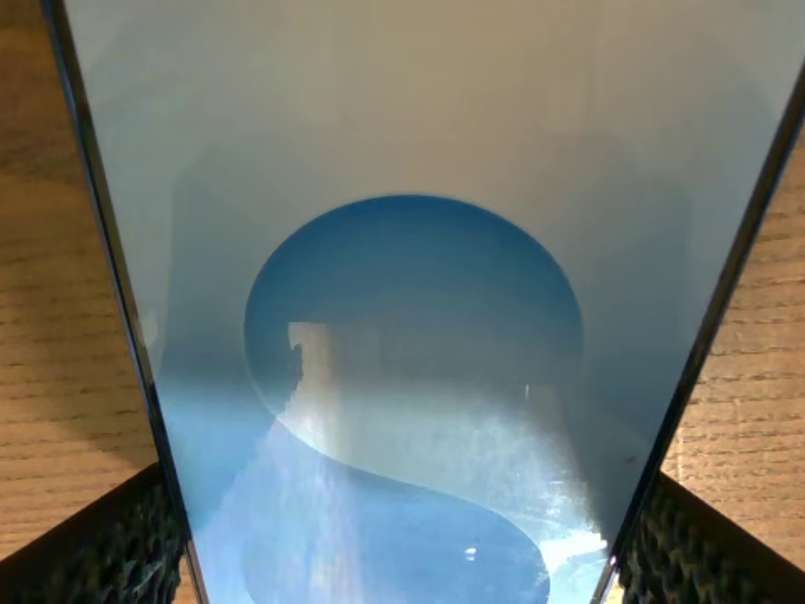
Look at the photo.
For the jaws to reach the phone, they need to travel 0.004 m to the right, 0.055 m up and 0.006 m back.
